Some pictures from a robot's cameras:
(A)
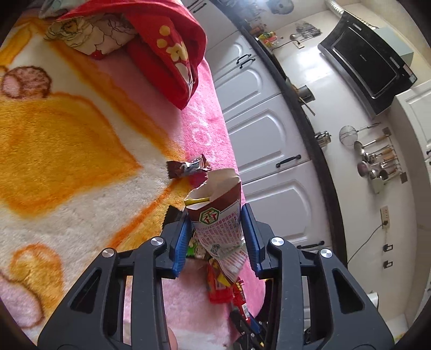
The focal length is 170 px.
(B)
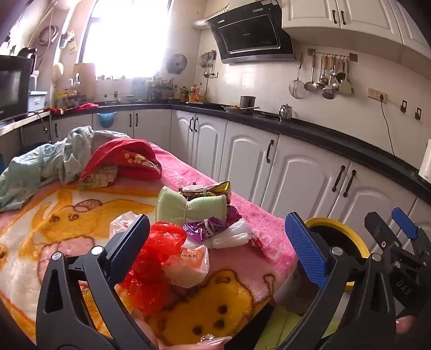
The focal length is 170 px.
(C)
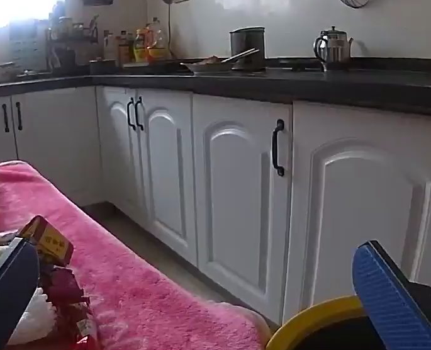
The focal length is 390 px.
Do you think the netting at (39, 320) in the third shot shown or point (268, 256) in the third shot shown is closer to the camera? the netting at (39, 320) in the third shot shown
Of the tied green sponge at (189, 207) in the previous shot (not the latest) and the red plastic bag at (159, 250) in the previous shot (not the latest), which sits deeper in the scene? the tied green sponge
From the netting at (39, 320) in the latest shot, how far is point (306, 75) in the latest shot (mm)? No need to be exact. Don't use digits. seven hundred ninety-three millimetres
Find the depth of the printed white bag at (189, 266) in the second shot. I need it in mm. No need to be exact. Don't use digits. one hundred seventy-eight millimetres
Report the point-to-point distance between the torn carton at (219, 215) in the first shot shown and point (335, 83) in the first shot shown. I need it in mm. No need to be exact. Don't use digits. one thousand six hundred five millimetres
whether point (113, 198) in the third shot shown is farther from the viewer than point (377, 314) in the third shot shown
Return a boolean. true
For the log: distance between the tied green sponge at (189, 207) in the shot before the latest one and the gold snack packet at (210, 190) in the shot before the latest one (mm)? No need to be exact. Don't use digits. sixty-two millimetres
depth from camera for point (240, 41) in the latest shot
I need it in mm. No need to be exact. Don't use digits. one thousand three hundred forty-one millimetres
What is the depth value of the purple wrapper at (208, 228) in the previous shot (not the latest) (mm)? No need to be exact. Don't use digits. two hundred sixty-eight millimetres
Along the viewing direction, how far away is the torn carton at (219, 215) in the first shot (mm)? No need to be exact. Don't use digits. one hundred three millimetres
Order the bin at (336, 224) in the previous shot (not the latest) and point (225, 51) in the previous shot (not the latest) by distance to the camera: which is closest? the bin at (336, 224) in the previous shot (not the latest)
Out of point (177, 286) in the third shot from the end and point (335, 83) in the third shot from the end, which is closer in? point (177, 286) in the third shot from the end
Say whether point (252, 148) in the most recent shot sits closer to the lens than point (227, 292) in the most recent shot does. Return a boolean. true
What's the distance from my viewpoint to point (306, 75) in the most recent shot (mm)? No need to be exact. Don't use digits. eight hundred eighty millimetres
